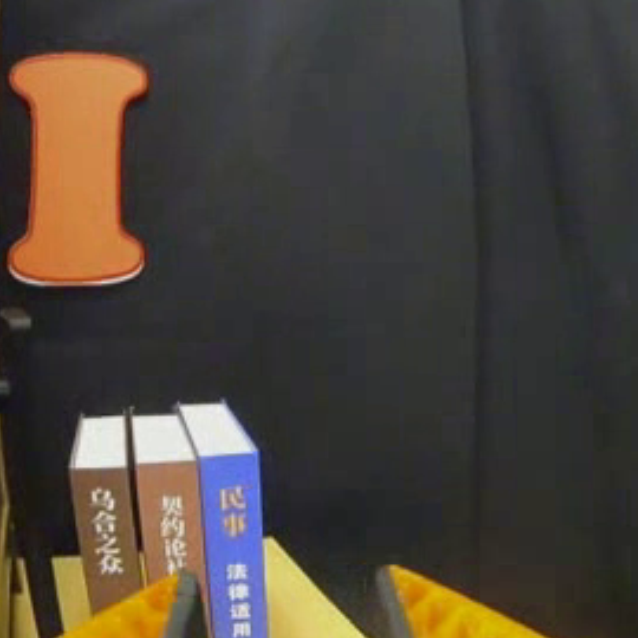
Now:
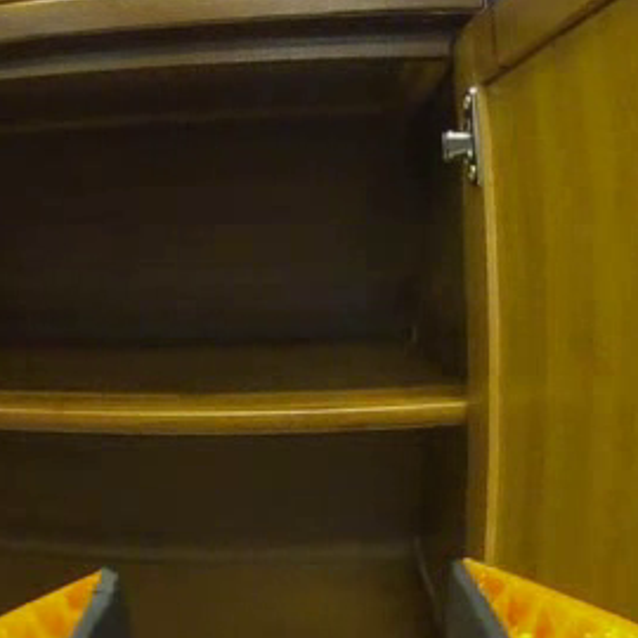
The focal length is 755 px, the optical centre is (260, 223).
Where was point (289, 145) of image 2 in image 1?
out of view
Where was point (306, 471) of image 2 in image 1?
out of view
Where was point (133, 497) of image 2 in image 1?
out of view
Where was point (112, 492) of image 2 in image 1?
out of view
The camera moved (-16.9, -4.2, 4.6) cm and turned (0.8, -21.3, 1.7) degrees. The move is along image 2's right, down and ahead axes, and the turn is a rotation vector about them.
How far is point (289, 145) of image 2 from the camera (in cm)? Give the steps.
In image 1: out of view, so can't triangulate
Depth by eye ~ 81.5 cm
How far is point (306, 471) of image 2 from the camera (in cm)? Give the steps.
In image 1: out of view, so can't triangulate
Depth by eye ~ 82.5 cm
